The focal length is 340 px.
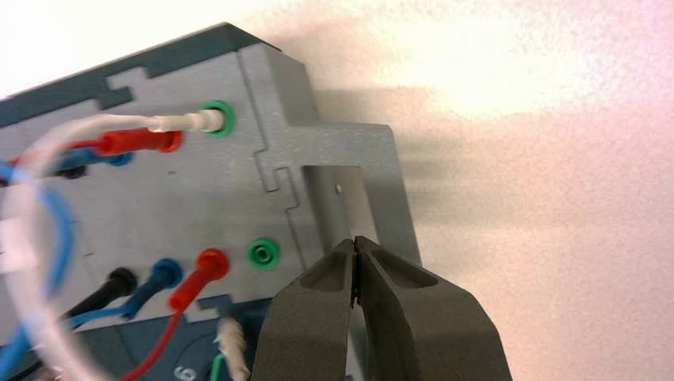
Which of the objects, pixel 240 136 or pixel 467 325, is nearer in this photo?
pixel 467 325

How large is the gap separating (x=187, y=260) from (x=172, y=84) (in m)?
0.079

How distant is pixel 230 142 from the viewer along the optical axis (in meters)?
0.143

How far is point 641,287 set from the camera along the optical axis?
8.90 inches

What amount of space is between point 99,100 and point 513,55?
22.0 centimetres

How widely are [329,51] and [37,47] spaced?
0.657 ft

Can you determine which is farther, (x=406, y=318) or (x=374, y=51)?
(x=374, y=51)

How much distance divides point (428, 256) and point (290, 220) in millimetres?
129

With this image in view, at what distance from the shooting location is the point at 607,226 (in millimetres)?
219

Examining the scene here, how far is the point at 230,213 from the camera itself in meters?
0.149

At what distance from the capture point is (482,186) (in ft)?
0.726

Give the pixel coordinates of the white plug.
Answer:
(211, 121)

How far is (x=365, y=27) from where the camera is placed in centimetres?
20.6

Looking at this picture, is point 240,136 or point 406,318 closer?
point 406,318

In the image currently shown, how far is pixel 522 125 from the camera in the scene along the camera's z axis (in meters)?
0.210

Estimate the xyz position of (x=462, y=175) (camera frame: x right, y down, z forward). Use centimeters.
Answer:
(8.3, -0.8, 22.1)

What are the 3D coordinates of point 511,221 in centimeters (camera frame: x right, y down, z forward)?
(11.7, 2.2, 22.5)

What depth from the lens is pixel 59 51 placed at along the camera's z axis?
0.228m
